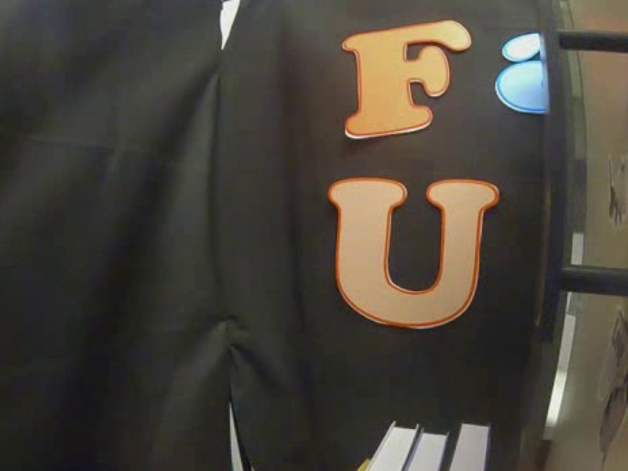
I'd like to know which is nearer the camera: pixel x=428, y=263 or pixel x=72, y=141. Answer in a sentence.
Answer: Looking at pixel x=428, y=263 and pixel x=72, y=141, what sits nearer the lens is pixel x=72, y=141.
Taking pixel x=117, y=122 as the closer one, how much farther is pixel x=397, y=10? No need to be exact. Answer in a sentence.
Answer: The camera's distance to pixel x=397, y=10 is greater than its distance to pixel x=117, y=122 by 177 millimeters.
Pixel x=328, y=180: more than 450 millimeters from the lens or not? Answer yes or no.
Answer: Yes
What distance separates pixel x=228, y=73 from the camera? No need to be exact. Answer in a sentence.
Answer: Seen from the camera, pixel x=228, y=73 lies at a depth of 939 millimeters.
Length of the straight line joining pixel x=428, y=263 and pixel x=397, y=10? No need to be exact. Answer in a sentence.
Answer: A straight line from pixel x=428, y=263 to pixel x=397, y=10 would be 672 millimeters long.
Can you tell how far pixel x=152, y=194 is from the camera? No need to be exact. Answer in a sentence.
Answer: The camera sees pixel x=152, y=194 at a depth of 770 millimeters.
